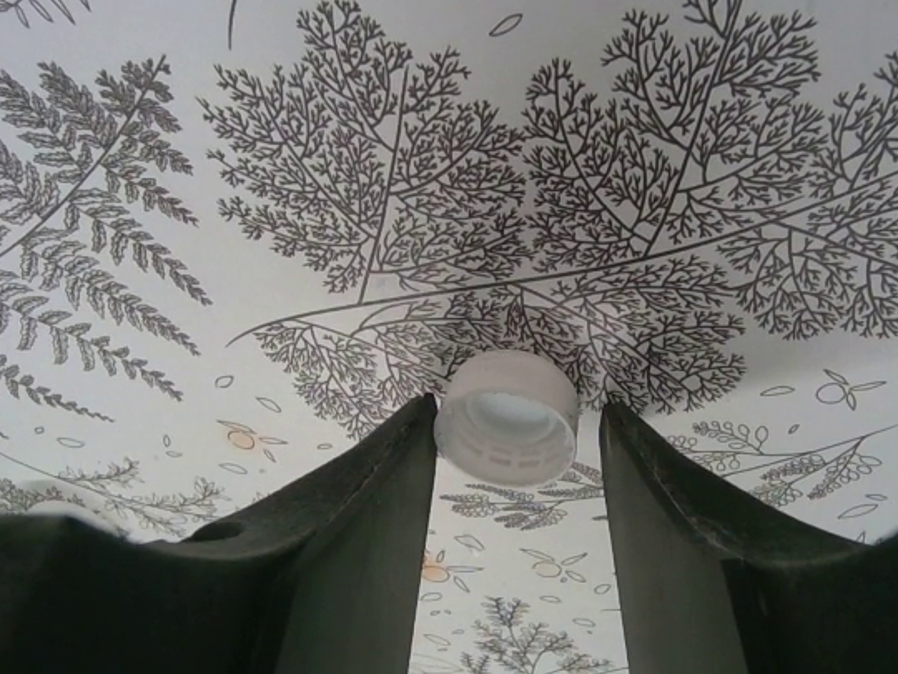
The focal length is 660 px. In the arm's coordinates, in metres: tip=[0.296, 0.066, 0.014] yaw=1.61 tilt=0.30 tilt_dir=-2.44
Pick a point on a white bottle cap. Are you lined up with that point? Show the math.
White bottle cap: pixel (508, 418)
Where the gripper would land: (516, 412)
Offset right in the image ≈ -0.001 m
Offset up in the image ≈ -0.001 m
Image right, in the arm's axes = (cos(yaw), sin(yaw)) = (cos(1.61), sin(1.61)) = (-0.039, 0.999)
Image up, in the arm's axes = (-sin(yaw), cos(yaw)) = (-0.999, -0.039)
Move = offset right × image right + offset up × image up = -0.001 × (-0.039, 0.999) + (-0.001) × (-0.999, -0.039) = (0.001, -0.001) m
Target = tip + move = (0.296, 0.066) + (0.001, -0.001) = (0.297, 0.065) m
Length of the move = √(0.001² + (-0.001)²) = 0.001 m
Lined up (within 0.02 m)? 0.001 < 0.02, so yes
